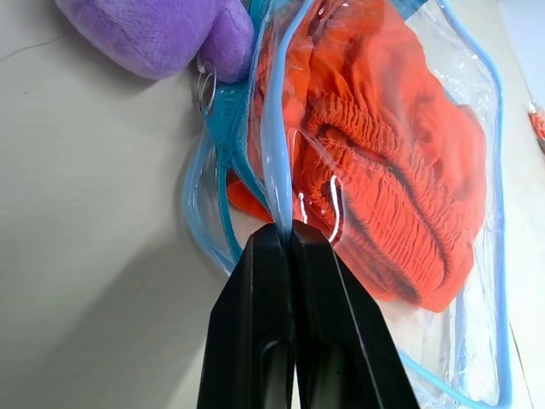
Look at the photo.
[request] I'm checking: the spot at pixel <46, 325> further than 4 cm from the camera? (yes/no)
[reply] yes
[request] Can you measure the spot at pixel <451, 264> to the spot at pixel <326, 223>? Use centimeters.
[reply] 7.6 cm
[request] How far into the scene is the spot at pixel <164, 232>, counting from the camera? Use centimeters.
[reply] 10.9 cm
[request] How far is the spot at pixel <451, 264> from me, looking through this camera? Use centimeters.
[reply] 15.7 cm
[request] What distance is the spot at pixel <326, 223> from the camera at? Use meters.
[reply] 0.124 m
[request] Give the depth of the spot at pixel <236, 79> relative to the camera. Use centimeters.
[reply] 12.5 cm
